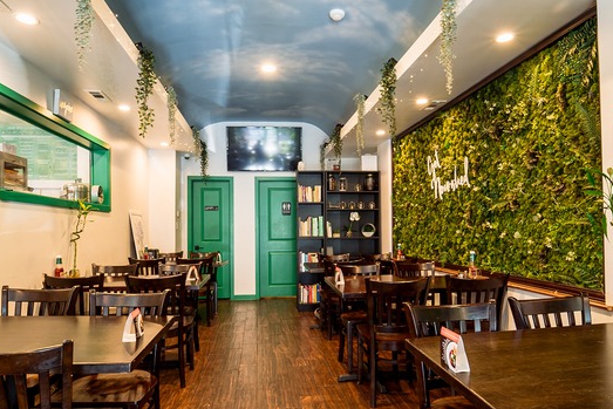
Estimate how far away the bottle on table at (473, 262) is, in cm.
395.3
